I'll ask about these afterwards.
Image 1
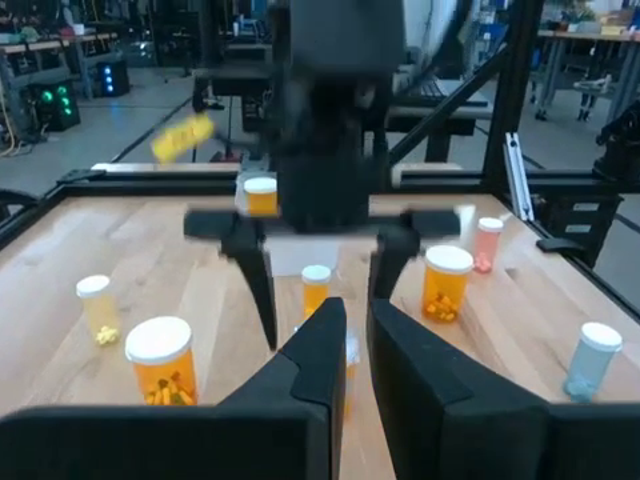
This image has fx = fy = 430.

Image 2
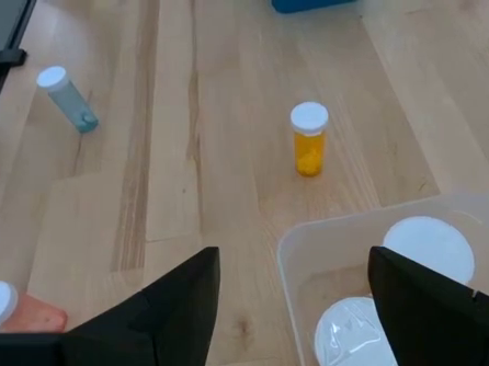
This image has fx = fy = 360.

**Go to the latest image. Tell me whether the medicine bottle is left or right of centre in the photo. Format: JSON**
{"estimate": "left"}

